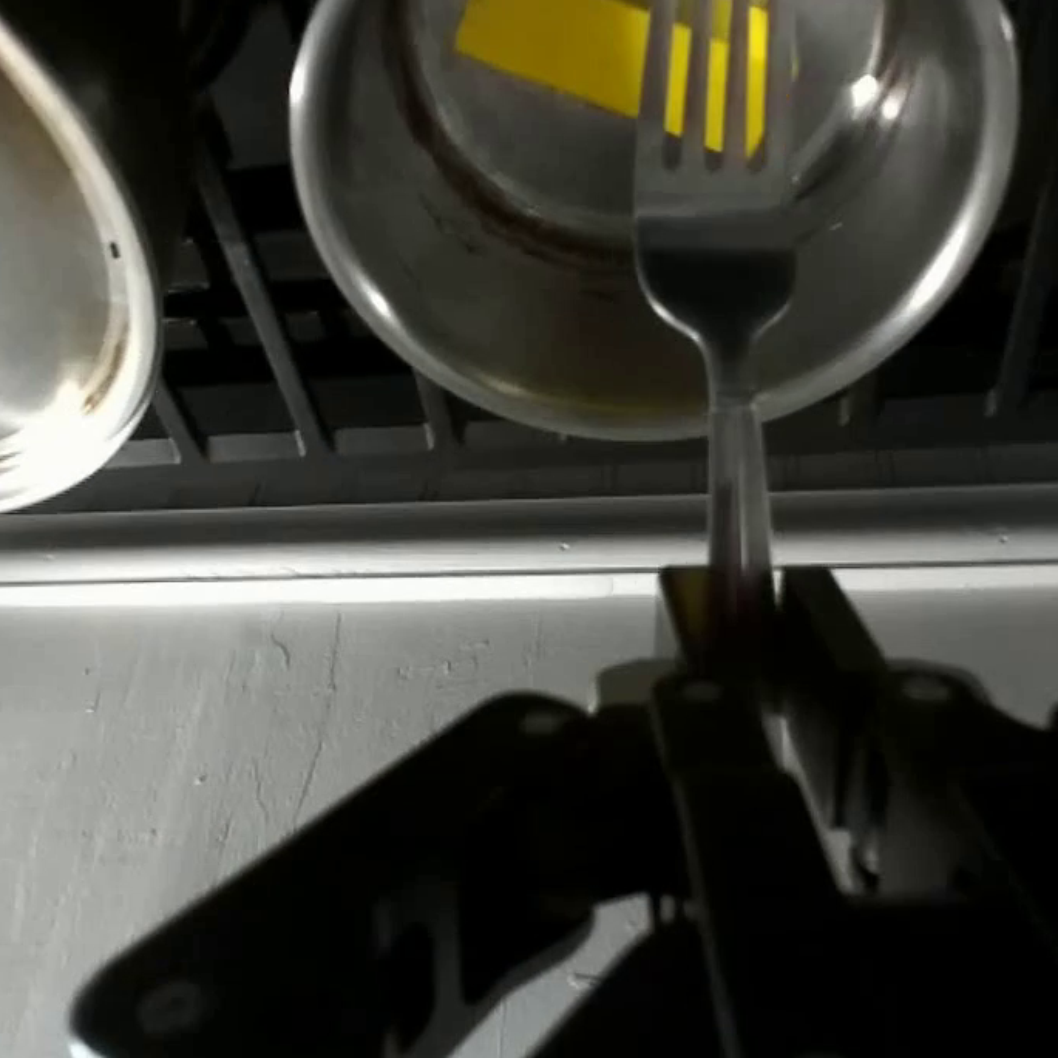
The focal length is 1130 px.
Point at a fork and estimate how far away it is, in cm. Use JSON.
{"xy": [714, 241], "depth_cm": 17.8}
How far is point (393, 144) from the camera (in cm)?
29.5
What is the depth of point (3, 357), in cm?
27.3
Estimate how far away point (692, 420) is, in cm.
30.5
